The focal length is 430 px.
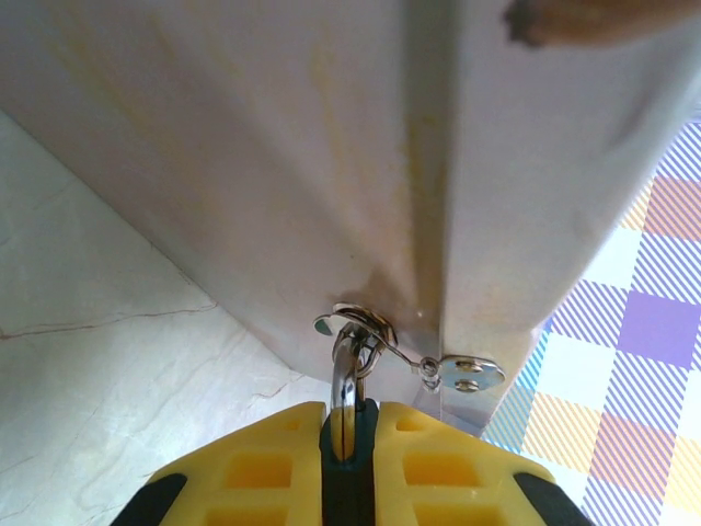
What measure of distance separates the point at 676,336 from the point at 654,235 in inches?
5.77

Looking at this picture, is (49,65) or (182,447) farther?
(182,447)

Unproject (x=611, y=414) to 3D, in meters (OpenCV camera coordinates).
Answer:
(0.370, 0.208, 0.588)

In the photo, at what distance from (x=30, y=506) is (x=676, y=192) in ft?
2.564

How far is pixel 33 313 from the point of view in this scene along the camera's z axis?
0.261 feet

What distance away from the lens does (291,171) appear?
62mm

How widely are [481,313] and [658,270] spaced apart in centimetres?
68.7

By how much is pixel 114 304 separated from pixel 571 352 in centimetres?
65.7

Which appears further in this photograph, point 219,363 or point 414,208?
point 219,363

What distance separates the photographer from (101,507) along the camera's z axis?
0.352ft

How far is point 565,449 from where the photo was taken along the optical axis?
1.953 feet

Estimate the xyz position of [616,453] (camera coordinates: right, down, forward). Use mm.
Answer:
(369, 256, 578)

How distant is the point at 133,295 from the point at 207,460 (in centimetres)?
5.0

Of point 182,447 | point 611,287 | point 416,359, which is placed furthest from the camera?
point 611,287

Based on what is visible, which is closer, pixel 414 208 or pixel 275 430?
pixel 414 208

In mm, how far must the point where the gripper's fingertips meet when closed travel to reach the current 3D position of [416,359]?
22

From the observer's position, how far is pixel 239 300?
126mm

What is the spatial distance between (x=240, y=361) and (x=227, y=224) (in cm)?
8.3

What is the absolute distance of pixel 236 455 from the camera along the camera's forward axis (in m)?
0.070

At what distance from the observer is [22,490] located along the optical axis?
8.6 cm

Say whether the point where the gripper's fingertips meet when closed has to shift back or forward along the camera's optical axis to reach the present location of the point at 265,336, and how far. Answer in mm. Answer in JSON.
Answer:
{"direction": "forward", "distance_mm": 61}

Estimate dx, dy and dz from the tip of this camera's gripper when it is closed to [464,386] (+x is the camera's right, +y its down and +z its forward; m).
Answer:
(0.028, -0.006, 0.008)

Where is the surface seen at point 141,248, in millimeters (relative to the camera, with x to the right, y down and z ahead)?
(-47, -4, 100)

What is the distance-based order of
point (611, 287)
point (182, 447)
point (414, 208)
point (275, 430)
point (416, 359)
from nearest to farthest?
point (414, 208) < point (275, 430) < point (416, 359) < point (182, 447) < point (611, 287)

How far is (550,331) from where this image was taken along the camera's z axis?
632 millimetres

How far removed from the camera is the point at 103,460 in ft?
0.341

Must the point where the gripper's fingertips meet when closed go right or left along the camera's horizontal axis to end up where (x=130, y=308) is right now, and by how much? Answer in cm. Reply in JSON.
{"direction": "left", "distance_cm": 5.1}
